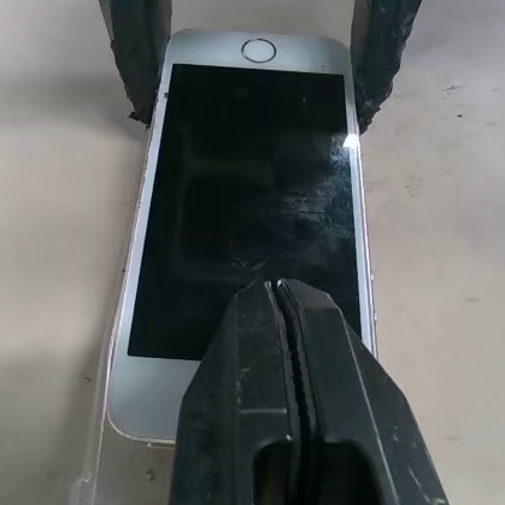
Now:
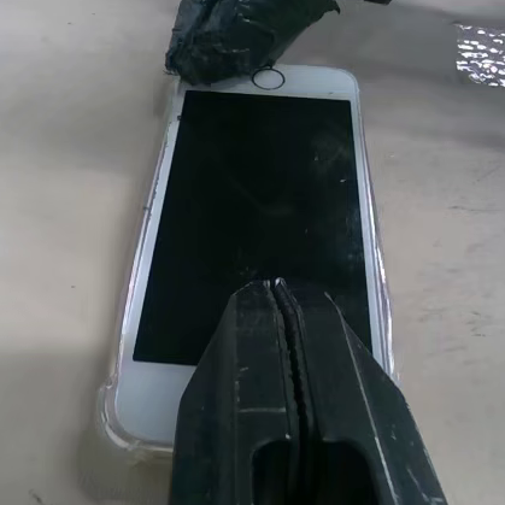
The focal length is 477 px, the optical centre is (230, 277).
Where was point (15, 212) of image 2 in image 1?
out of view
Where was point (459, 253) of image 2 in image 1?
[391, 132]
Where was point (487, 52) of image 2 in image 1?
out of view
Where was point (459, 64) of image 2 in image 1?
out of view
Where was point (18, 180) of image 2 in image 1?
out of view
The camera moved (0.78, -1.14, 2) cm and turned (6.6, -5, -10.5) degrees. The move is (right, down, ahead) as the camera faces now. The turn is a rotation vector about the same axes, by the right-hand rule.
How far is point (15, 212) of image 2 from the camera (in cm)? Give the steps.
In image 1: out of view, so can't triangulate
Estimated depth ≈ 13.3 cm
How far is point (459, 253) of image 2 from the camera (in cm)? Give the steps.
In image 1: (391, 132)
Lens distortion: small
Without the rotation = (391, 132) rotated by (-6.6, 5, 10.5) degrees = (453, 221)
Shift in y = 221 − 253 = -32 px
Pixels from centre = 221 − 277 = -56 px
Depth = (focal length × move down − pixels from centre × move ahead) / shift = (477 × (-1.14) − (-56) × 2) / (-32) = (-543.78 − (-112)) / (-32) = -431.78 / (-32) = 13.5 cm
